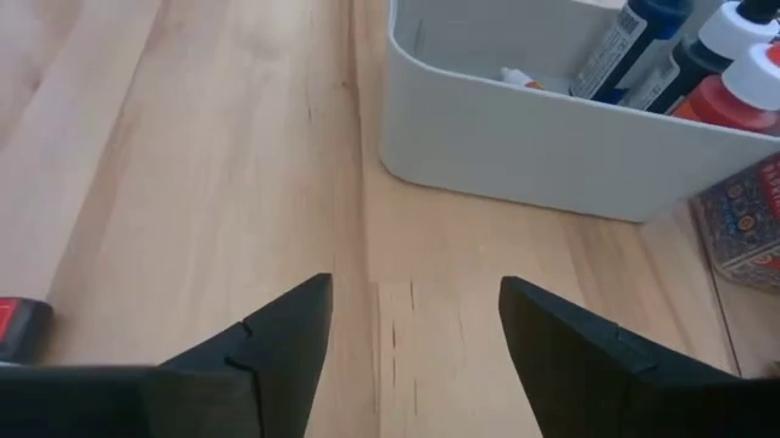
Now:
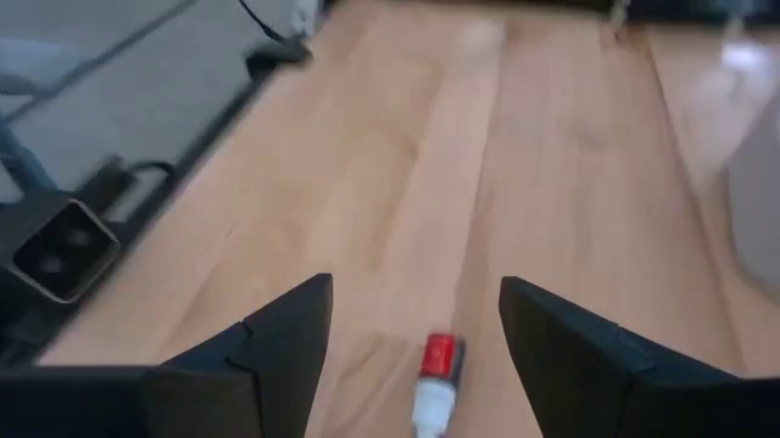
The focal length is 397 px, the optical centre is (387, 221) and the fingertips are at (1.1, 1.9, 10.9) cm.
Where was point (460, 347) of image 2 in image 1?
[32, 312]
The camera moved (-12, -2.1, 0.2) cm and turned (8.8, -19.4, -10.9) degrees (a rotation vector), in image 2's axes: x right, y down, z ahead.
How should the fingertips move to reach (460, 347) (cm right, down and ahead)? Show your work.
In image 1: (32, 312)
Lens distortion: small
Corrected for the turn = (32, 312) rotated by (-8.8, 19.4, 10.9) degrees = (203, 307)
Shift in x = 203 - 460 = -257 px
Pixels from centre = 203 - 387 = -184 px
Depth = (focal length × move right - pixels from centre × move ahead) / shift = (397 × (-12) - (-184) × 0.2) / (-257) = (-4764 - (-36.8)) / (-257) = -4727.2 / (-257) = 18.4 cm
Right of the camera = (x - centre x) × depth / focal length = (460 - 387) × 18.4 / 397 = 3.4 cm
Down from the camera = (y - centre y) × depth / focal length = (347 - 221) × 18.4 / 397 = 5.8 cm
Offset = (right, down, depth) - fingertips = (3.4, 5.8, 18.4) - (1.1, 1.9, 10.9) = (2.3, 3.9, 7.5) cm
Between the fingers? no
